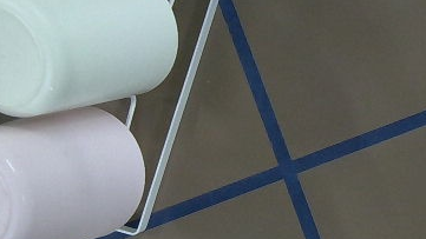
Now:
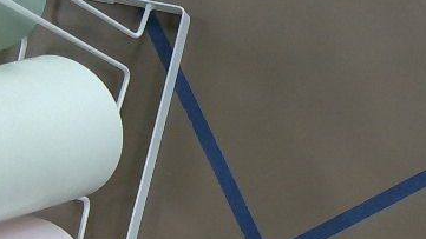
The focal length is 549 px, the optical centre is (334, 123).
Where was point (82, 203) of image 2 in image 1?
[129, 100]
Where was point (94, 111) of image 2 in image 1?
[156, 19]
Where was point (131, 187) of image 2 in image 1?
[173, 90]
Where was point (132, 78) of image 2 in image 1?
out of view
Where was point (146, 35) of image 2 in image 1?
out of view
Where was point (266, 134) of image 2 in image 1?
[299, 55]
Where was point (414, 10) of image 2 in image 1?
out of view
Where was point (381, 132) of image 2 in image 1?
[406, 65]
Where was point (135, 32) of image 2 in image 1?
out of view
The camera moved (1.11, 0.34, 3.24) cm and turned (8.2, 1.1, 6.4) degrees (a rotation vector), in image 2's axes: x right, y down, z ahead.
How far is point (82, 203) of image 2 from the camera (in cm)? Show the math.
Same point in image 1: (129, 100)
Lens distortion: small
With the camera's turn undone = (129, 100) rotated by (-8.2, -1.1, -6.4) degrees = (118, 203)
Shift in x = 118 - 82 = 36 px
Pixels from centre = 118 - 334 = -216 px
Depth = (focal length * move right - pixels from centre * move ahead) / shift = (549 * 1.11 - (-216) * 3.24) / 36 = (609.39 - (-699.84)) / 36 = 1309.23 / 36 = 36.4 cm
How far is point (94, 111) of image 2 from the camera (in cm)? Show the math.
Same point in image 1: (156, 19)
Lens distortion: small
With the camera's turn undone = (156, 19) rotated by (-8.2, -1.1, -6.4) degrees = (141, 119)
Shift in x = 141 - 94 = 47 px
Pixels from centre = 141 - 334 = -193 px
Depth = (focal length * move right - pixels from centre * move ahead) / shift = (549 * 1.11 - (-193) * 3.24) / 47 = (609.39 - (-625.32)) / 47 = 1234.71 / 47 = 26.3 cm
